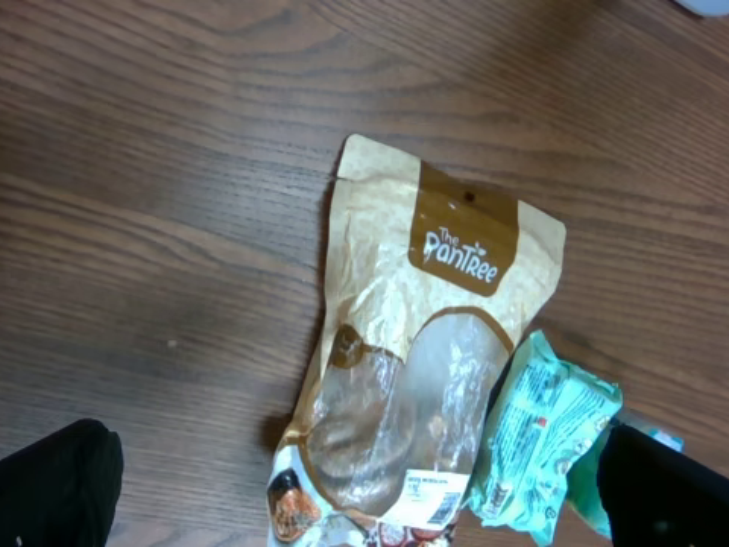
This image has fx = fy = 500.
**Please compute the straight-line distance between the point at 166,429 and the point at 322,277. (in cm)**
Between the point at 166,429 and the point at 322,277, the distance is 11.6 centimeters.

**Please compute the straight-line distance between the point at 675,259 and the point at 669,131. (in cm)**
Between the point at 675,259 and the point at 669,131, the distance is 9.0 centimeters.

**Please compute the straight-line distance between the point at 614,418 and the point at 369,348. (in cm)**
Between the point at 614,418 and the point at 369,348, the distance is 20.1 centimeters.

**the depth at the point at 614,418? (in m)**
The point at 614,418 is at a depth of 0.341 meters.

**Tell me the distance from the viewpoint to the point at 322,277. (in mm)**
The estimated depth of the point at 322,277 from the camera is 275 millimeters.

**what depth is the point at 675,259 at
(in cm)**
The point at 675,259 has a depth from the camera of 35.7 centimeters.

